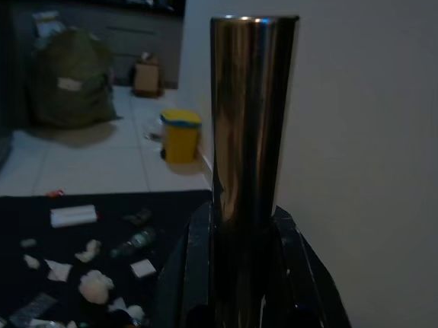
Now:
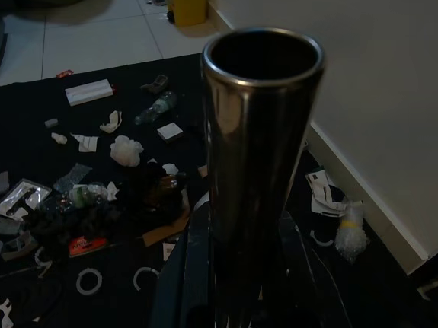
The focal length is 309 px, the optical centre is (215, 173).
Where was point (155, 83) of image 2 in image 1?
[137, 215]
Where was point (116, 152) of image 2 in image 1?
[85, 287]
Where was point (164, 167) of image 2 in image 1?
[129, 310]
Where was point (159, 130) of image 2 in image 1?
[133, 266]
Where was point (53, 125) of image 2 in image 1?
[29, 246]
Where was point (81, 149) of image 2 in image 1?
[50, 277]
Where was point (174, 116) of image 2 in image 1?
[149, 252]
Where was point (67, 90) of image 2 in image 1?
[52, 211]
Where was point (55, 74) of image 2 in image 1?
[46, 193]
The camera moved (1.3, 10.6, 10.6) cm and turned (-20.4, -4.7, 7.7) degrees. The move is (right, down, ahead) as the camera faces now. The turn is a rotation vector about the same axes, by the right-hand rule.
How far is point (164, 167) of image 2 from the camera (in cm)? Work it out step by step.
Match in image 1: (129, 310)
Lens distortion: small
Without the rotation = (129, 310) rotated by (20.4, 4.7, -7.7) degrees = (172, 198)
Shift in y = 198 - 167 = 31 px
Pixels from centre = 198 - 173 = 25 px
Depth = (focal length * move down - pixels from centre * move ahead) / shift = (309 * 10.6 - 25 * 10.6) / 31 = (3275.4 - 265) / 31 = 3010.4 / 31 = 97.1 cm
